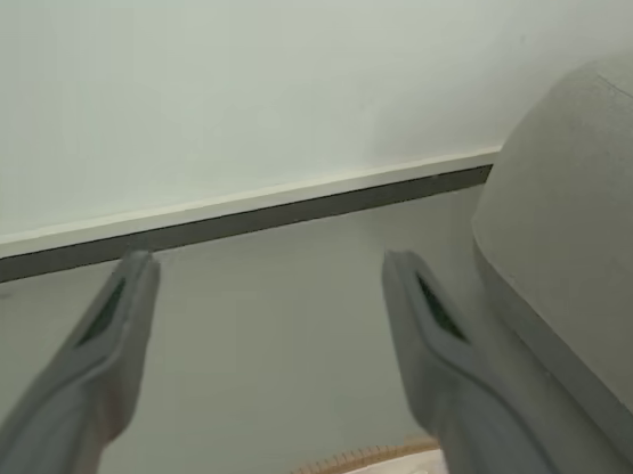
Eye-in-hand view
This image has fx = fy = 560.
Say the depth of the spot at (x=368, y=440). 56.7cm
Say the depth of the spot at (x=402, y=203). 88.0cm
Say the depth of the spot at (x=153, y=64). 56.2cm
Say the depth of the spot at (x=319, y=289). 71.7cm
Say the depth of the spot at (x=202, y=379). 59.2cm
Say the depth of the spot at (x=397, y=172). 82.5cm
